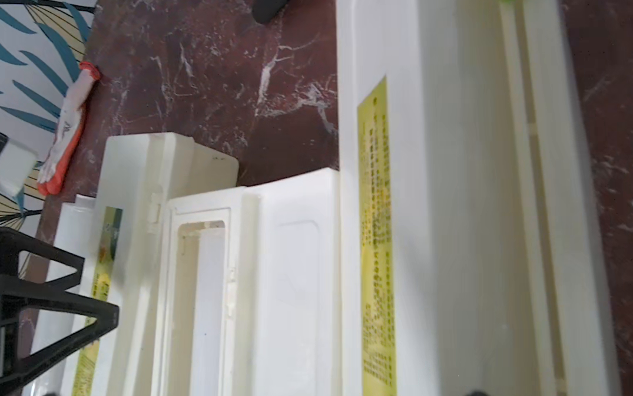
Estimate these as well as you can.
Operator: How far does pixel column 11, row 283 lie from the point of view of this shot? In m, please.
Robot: 0.208 metres.
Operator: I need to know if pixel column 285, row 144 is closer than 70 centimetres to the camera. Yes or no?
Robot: Yes.
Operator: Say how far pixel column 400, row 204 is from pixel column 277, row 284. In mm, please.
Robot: 116 millimetres.
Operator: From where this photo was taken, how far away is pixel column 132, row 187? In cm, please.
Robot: 29.8 centimetres.
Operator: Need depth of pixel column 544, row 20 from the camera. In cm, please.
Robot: 16.3 centimetres.
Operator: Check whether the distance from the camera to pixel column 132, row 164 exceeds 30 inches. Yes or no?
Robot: No.
